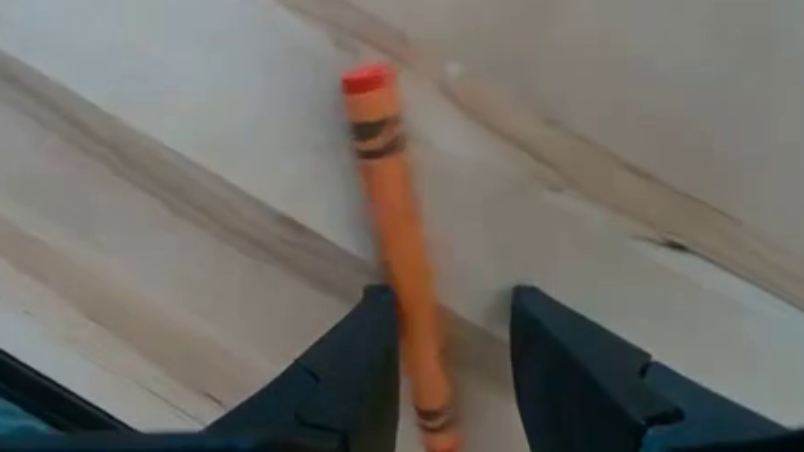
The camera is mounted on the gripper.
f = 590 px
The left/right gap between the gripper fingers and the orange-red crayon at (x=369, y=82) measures 1.7 cm to the left.
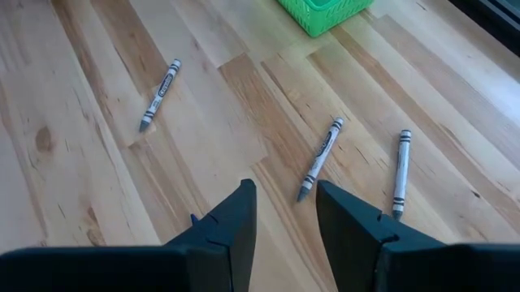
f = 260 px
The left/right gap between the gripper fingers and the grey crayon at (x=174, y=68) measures 11.3 cm to the left.
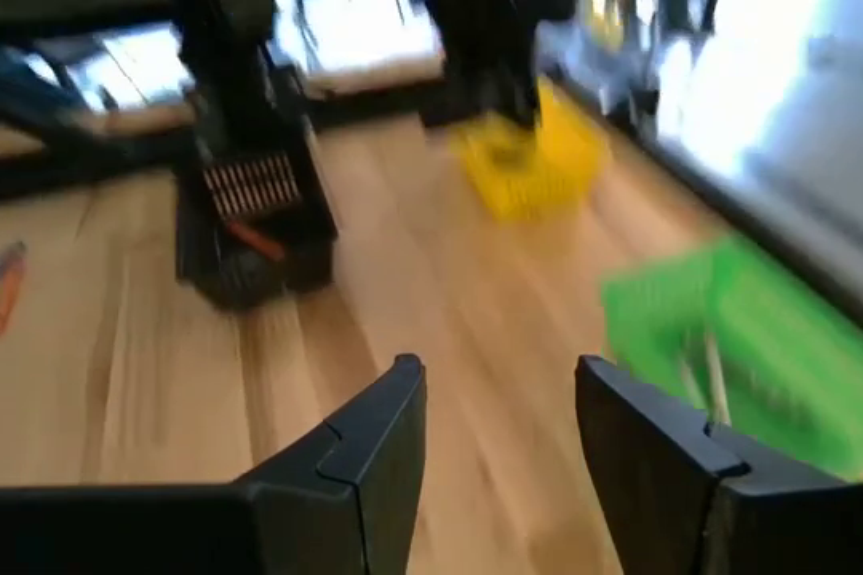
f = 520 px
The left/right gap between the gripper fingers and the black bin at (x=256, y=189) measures 19.9 cm to the left.
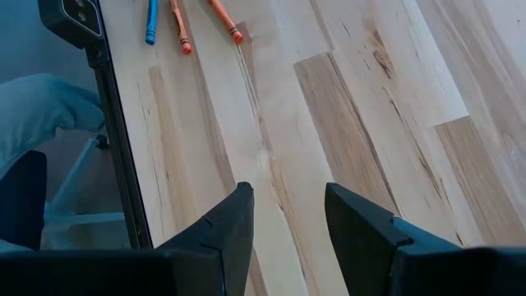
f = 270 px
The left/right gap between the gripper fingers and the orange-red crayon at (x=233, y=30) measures 4.7 cm to the left.
